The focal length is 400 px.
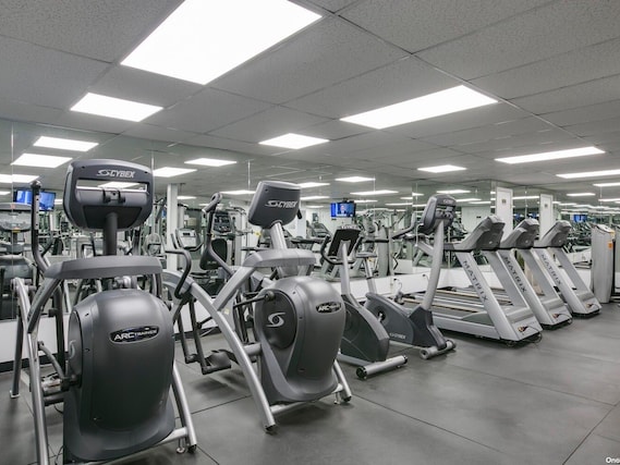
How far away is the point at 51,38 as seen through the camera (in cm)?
237

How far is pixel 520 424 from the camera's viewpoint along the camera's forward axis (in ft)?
8.36

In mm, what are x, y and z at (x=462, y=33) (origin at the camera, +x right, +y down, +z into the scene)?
(898, -1175, 2380)

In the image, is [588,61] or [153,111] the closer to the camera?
[588,61]

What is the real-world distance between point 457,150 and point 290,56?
3.90m

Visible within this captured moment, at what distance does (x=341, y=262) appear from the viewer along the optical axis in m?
3.47

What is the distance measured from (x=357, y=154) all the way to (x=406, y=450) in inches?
179

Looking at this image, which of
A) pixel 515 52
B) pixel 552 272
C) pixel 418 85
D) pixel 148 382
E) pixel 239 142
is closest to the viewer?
pixel 148 382

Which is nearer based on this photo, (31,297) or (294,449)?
(294,449)

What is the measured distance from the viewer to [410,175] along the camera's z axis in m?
8.37

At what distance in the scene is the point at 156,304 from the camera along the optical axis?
1.84 meters

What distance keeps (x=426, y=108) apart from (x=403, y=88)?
67cm

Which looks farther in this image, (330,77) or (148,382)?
(330,77)

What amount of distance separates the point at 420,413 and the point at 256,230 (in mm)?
4942

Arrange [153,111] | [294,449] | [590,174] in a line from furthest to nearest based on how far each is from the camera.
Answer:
1. [590,174]
2. [153,111]
3. [294,449]

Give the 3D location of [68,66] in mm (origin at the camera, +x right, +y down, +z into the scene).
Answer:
(-1684, -1153, 2784)

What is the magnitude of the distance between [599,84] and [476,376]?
8.42ft

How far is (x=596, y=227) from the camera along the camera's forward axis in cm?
706

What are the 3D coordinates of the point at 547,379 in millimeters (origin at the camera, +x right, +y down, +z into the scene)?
(1977, 1225, 3373)

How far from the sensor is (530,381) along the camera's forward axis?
3319mm

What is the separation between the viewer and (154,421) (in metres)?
1.87

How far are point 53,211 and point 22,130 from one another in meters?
1.34

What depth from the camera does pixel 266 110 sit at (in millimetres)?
3890
